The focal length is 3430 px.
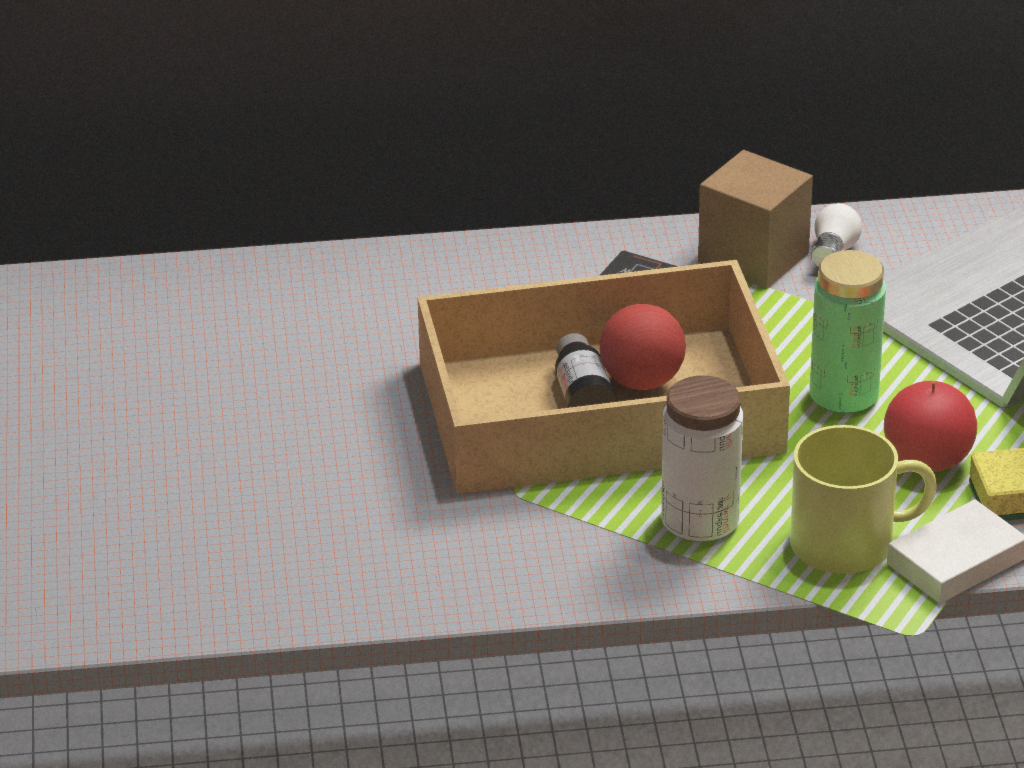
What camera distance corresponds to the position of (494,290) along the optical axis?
314.2 centimetres

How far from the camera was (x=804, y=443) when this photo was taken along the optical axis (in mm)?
2929

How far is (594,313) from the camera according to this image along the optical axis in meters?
3.174

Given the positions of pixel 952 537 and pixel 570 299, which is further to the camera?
pixel 570 299

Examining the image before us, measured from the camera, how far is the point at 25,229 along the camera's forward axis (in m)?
3.519

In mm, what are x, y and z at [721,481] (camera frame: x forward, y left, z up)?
(2921, -179, -83)

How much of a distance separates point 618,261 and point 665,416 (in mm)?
424

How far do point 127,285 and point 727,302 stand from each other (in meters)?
0.578

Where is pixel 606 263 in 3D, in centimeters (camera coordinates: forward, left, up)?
(330.9, -9.1, 11.6)

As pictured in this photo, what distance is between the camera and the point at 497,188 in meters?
3.556

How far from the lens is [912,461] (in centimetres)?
291.9

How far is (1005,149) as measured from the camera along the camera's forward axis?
11.811 feet

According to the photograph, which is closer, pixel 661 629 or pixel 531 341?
pixel 661 629

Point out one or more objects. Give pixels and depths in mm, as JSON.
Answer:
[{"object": "mug", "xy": [849, 498], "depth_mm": 2879}, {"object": "bulb", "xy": [835, 231], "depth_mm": 3284}]

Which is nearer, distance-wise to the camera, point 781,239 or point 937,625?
point 781,239

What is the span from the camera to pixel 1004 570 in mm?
2930

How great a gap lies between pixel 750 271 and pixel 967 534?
0.443 meters

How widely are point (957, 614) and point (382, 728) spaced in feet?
3.365
